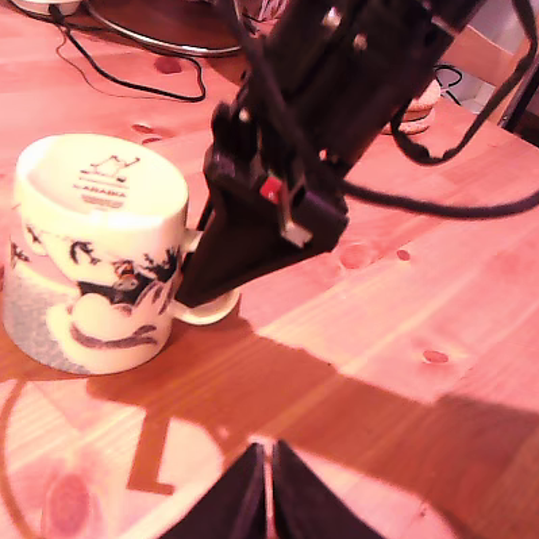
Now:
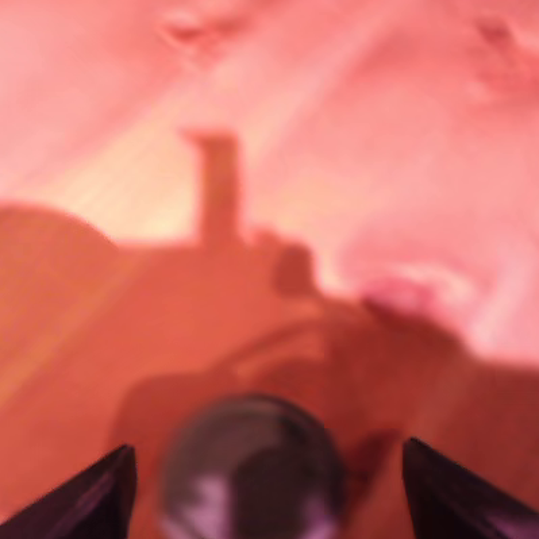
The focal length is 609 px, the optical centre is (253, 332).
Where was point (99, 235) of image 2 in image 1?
hidden
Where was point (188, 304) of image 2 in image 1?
hidden
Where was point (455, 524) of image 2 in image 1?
on the gripper
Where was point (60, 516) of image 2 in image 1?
on the gripper
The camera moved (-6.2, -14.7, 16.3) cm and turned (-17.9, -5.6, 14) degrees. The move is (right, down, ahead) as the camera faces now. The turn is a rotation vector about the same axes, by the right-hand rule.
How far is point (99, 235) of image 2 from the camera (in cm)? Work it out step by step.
Match in image 1: hidden, so can't triangulate
Estimated depth ≈ 19.9 cm
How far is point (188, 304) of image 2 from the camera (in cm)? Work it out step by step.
Match in image 1: hidden, so can't triangulate
Estimated depth ≈ 18.7 cm
